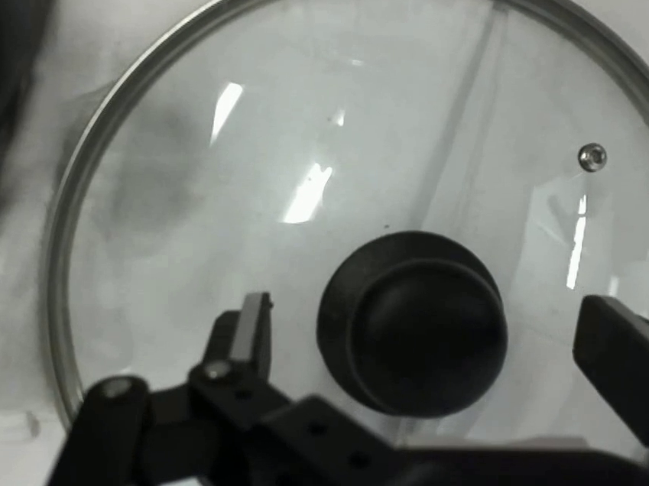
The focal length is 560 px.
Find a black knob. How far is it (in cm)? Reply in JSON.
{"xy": [430, 341], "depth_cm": 17.3}
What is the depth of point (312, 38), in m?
0.201
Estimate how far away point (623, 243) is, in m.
0.214
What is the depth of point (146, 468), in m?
0.103
